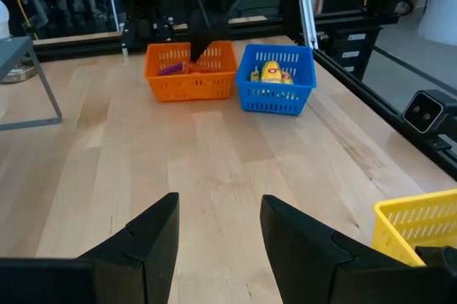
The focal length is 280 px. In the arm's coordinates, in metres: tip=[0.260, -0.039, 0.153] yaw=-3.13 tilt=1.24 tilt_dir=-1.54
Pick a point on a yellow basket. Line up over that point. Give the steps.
Yellow basket: pixel (418, 219)
Spot straight below the gripper: below the image
Gap right in the image ≈ 0.183 m
Gap up in the image ≈ 0.080 m
Image right, in the arm's axes = (cos(yaw), sin(yaw)) = (cos(-3.13), sin(-3.13)) = (-1.000, -0.012)
Image up, in the arm's axes = (-sin(yaw), cos(yaw)) = (0.012, -1.000)
Move = gap right · image right + gap up · image up = 0.183 · (-1.000, -0.012) + 0.080 · (0.012, -1.000) = (-0.182, -0.082) m
Goal = tip + move = (0.260, -0.039) + (-0.182, -0.082) = (0.078, -0.121) m
Length of the move = √((-0.182)² + (-0.082)²) = 0.200 m
Lined up to begin with (within 0.02 m)? 0.200 ≥ 0.02, so no
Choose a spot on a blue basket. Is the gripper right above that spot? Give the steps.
Blue basket: pixel (267, 98)
Spot straight below the gripper: below the image
Gap right in the image ≈ 0.094 m
Gap up in the image ≈ 0.300 m
Image right, in the arm's axes = (cos(yaw), sin(yaw)) = (cos(-3.13), sin(-3.13)) = (-1.000, -0.012)
Image up, in the arm's axes = (-sin(yaw), cos(yaw)) = (0.012, -1.000)
Move = gap right · image right + gap up · image up = 0.094 · (-1.000, -0.012) + 0.300 · (0.012, -1.000) = (-0.090, -0.301) m
Goal = tip + move = (0.260, -0.039) + (-0.090, -0.301) = (0.170, -0.340) m
Length of the move = √((-0.090)² + (-0.301)²) = 0.314 m
Lined up (within 0.02 m)? 0.314 ≥ 0.02, so no
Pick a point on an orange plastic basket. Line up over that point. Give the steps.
Orange plastic basket: pixel (207, 86)
Spot straight below the gripper: below the image
Gap right in the image ≈ 0.009 m
Gap up in the image ≈ 0.354 m
Image right, in the arm's axes = (cos(yaw), sin(yaw)) = (cos(-3.13), sin(-3.13)) = (-1.000, -0.012)
Image up, in the arm's axes = (-sin(yaw), cos(yaw)) = (0.012, -1.000)
Move = gap right · image right + gap up · image up = 0.009 · (-1.000, -0.012) + 0.354 · (0.012, -1.000) = (-0.005, -0.354) m
Goal = tip + move = (0.260, -0.039) + (-0.005, -0.354) = (0.255, -0.393) m
Length of the move = √((-0.005)² + (-0.354)²) = 0.354 m
Lined up to begin with (within 0.02 m)? 0.354 ≥ 0.02, so no
